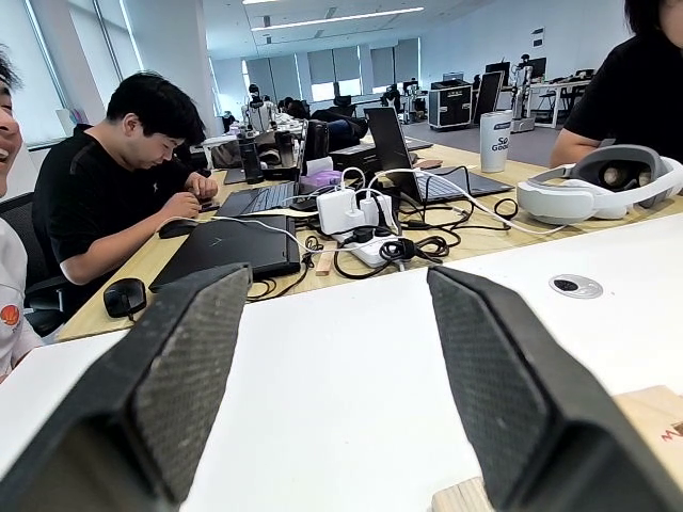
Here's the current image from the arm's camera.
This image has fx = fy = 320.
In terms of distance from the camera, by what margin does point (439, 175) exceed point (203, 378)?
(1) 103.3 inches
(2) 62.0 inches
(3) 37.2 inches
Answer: 3
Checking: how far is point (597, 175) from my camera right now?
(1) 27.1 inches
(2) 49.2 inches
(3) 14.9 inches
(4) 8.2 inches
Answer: 1
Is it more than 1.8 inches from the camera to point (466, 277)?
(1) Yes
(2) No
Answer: 1
